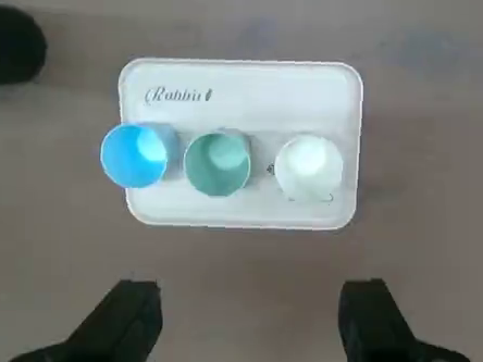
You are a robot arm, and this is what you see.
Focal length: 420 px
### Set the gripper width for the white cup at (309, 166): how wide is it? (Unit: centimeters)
Close to 9 cm.

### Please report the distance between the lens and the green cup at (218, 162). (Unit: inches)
Around 22 in.

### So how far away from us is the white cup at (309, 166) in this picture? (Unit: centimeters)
About 56 cm from the camera.

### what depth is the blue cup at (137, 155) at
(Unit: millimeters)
Roughly 526 mm.

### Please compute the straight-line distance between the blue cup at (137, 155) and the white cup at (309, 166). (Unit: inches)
That's roughly 9 in.

